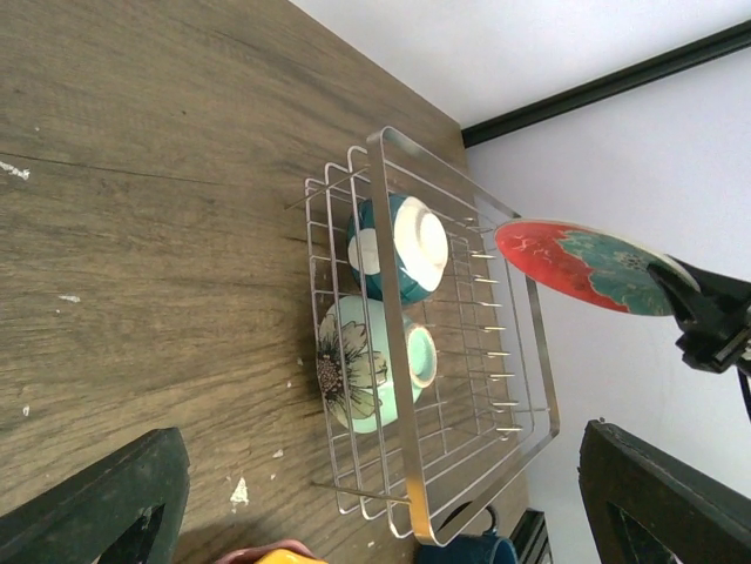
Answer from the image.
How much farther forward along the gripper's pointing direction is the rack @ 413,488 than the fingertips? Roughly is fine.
6 inches.

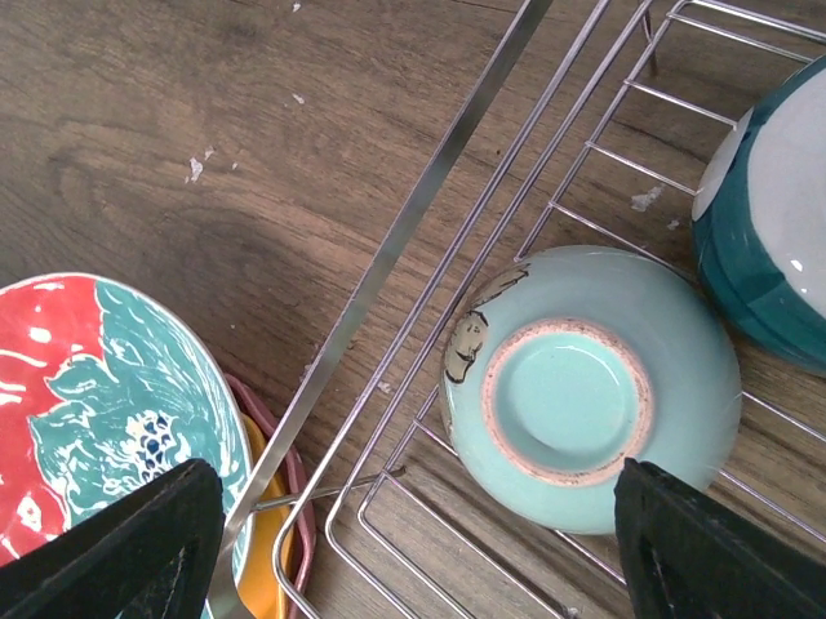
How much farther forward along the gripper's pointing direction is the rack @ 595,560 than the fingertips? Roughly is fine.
4 inches.

